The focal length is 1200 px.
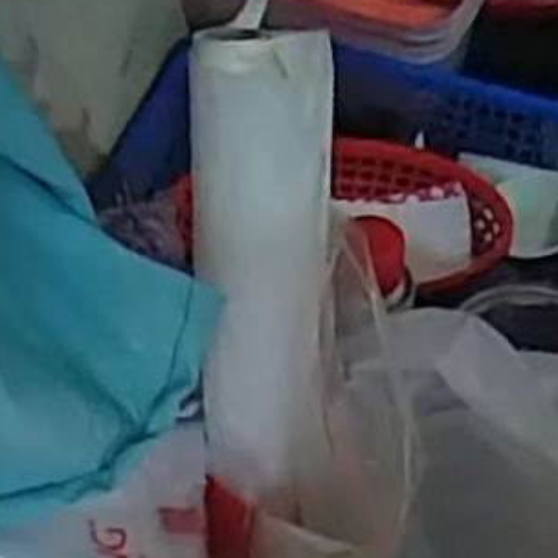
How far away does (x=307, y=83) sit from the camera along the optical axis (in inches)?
19.88

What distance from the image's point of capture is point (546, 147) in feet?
2.670

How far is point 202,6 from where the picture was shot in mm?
845

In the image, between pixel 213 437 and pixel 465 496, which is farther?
pixel 213 437

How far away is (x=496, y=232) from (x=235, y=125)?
31.0 centimetres

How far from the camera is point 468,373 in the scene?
1.681 feet

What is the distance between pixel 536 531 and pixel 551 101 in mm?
372

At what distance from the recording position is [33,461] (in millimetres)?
462

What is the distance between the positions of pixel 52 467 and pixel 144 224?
21.5 cm

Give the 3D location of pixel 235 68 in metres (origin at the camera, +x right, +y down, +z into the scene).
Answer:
(-0.017, -0.086, 0.508)

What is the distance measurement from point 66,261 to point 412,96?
0.454 m

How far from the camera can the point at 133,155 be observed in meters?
0.902

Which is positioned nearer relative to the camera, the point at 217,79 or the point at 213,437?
the point at 217,79

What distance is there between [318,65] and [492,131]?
342 mm

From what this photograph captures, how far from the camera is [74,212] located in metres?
0.424

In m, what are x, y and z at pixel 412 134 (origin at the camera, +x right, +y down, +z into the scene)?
(0.094, -0.100, 0.856)

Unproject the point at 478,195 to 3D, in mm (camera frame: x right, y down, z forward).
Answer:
(131, -54, 796)

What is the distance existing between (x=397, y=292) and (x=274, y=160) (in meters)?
0.123

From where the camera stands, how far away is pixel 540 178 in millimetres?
823

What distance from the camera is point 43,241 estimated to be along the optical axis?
0.428 meters
